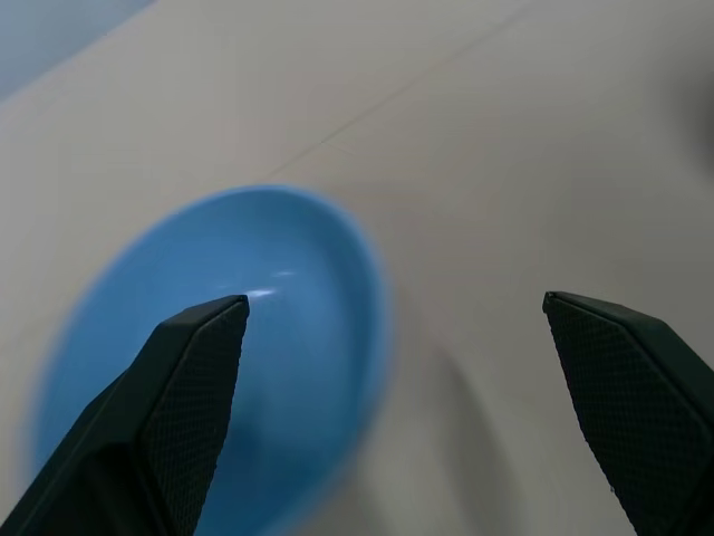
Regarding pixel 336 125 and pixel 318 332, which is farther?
pixel 336 125

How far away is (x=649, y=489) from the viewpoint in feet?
0.222

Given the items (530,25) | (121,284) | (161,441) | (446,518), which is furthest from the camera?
(530,25)

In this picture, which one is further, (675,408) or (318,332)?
(318,332)

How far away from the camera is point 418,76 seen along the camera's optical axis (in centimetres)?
29.0

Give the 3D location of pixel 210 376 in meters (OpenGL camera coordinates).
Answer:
(-0.026, -0.019, -0.077)

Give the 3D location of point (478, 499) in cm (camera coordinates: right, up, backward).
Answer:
(4.0, -7.6, -14.3)

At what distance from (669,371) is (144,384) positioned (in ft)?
0.253

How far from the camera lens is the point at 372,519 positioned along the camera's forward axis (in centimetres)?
14.8

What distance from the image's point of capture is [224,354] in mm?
86

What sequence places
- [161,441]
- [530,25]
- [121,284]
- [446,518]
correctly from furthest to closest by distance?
1. [530,25]
2. [121,284]
3. [446,518]
4. [161,441]

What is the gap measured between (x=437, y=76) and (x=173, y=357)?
0.269m

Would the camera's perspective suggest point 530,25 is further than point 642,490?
Yes

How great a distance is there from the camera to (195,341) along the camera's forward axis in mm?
72

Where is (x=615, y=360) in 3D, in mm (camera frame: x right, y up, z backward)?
(45, -16, -76)

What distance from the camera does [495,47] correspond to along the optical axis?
0.914 feet

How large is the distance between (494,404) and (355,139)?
7.29 inches

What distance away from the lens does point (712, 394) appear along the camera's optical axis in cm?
6.0

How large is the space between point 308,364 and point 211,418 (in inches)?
3.94

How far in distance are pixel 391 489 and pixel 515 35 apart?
275mm

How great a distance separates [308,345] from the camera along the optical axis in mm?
181

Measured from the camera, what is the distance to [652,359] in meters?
0.068
